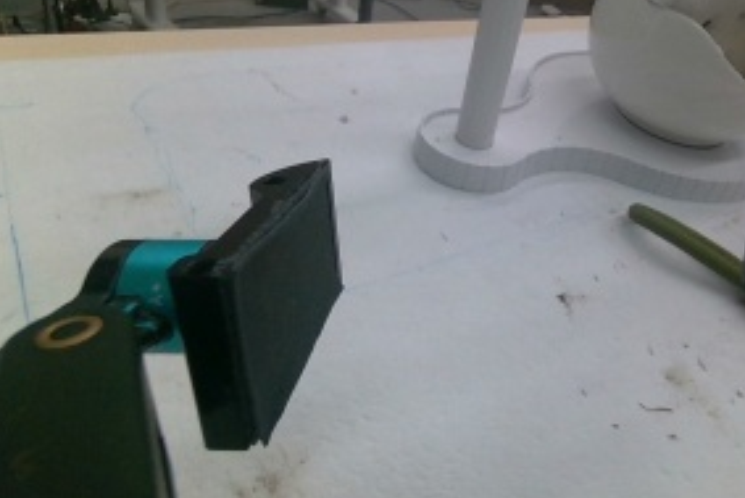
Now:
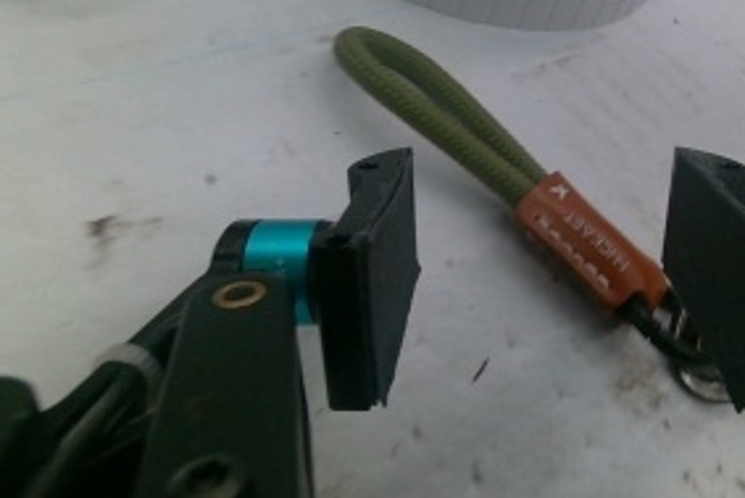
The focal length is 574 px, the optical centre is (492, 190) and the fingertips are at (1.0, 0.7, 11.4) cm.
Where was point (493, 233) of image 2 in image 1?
[738, 305]
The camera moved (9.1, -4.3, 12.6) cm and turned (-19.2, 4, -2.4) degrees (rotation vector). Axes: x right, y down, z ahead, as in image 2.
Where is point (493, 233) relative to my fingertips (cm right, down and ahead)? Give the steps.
Match in image 1: (738, 305)
Lens distortion: small
Corrected for the turn = (738, 305) rotated by (19.2, -4, 2.4) degrees = (688, 119)
Parallax in x = 688 - 493 = 195 px
Pixels from centre = 688 - 492 = 196 px
Depth = (focal length * move right - pixels from centre * move ahead) / parallax = (574 * 9.1 - 196 * 12.6) / 195 = (5223.4 - 2469.6) / 195 = 2753.8 / 195 = 14.1 cm
Right of the camera = (x - centre x) * depth / focal length = (493 - 492) * 14.1 / 574 = 0.0 cm
Down from the camera = (y - centre y) * depth / focal length = (233 - 190) * 14.1 / 574 = 1.1 cm
Offset = (right, down, depth) - fingertips = (0.0, 1.1, 14.1) - (1.0, 0.7, 11.4) = (-1.0, 0.4, 2.7) cm
If I closed now, would that point be between the fingertips? no
